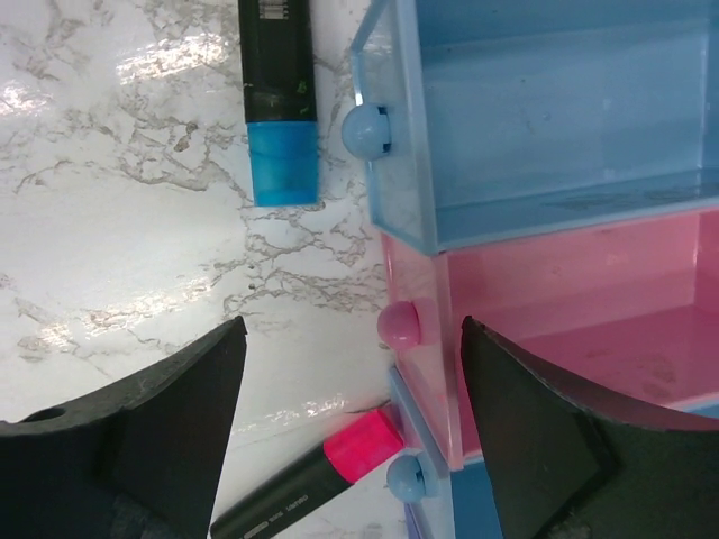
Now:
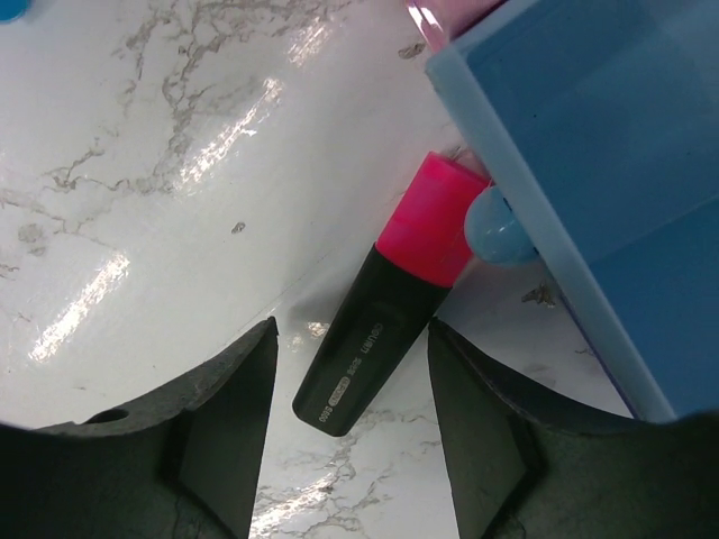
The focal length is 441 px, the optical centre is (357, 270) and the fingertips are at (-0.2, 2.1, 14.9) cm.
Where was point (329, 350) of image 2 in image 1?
[258, 497]
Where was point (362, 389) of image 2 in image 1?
[272, 531]
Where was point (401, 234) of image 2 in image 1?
[343, 451]
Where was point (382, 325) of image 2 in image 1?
[308, 496]
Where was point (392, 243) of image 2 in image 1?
[336, 454]
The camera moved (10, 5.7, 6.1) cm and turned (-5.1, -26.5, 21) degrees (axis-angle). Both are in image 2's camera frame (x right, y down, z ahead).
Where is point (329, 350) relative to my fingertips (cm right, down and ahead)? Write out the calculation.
In image 1: (258, 497)
Lens distortion: small
With the camera's turn undone = (258, 497) rotated by (5.1, 26.5, -21) degrees = (544, 441)
Shift in x = 544 - 329 = 215 px
Pixels from centre = 544 - 357 = 187 px
Depth = (focal length × move right - pixels from centre × move ahead) / shift = (441 × 10 - 187 × 6.1) / 215 = (4410 - 1140.7) / 215 = 3269.3 / 215 = 15.2 cm
Right of the camera = (x - centre x) × depth / focal length = (329 - 357) × 15.2 / 441 = -1.0 cm
Down from the camera = (y - centre y) × depth / focal length = (350 - 270) × 15.2 / 441 = 2.8 cm
From the fingertips = (right, down, depth) - fingertips = (-1.0, 2.8, 15.2) - (-0.2, 2.1, 14.9) = (-0.8, 0.7, 0.3) cm
Between the fingers? yes
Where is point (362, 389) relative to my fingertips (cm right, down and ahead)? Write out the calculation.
In image 1: (272, 531)
Lens distortion: small
With the camera's turn undone = (272, 531) rotated by (5.1, 26.5, -21) degrees = (571, 471)
Shift in x = 571 - 362 = 209 px
Pixels from centre = 571 - 357 = 214 px
Depth = (focal length × move right - pixels from centre × move ahead) / shift = (441 × 10 - 214 × 6.1) / 209 = (4410 - 1305.4) / 209 = 3104.6 / 209 = 14.9 cm
Right of the camera = (x - centre x) × depth / focal length = (362 - 357) × 14.9 / 441 = 0.2 cm
Down from the camera = (y - centre y) × depth / focal length = (389 - 270) × 14.9 / 441 = 4.0 cm
From the fingertips = (right, down, depth) - fingertips = (0.2, 4.0, 14.9) - (-0.2, 2.1, 14.9) = (0.4, 1.9, 0.0) cm
Between the fingers? maybe
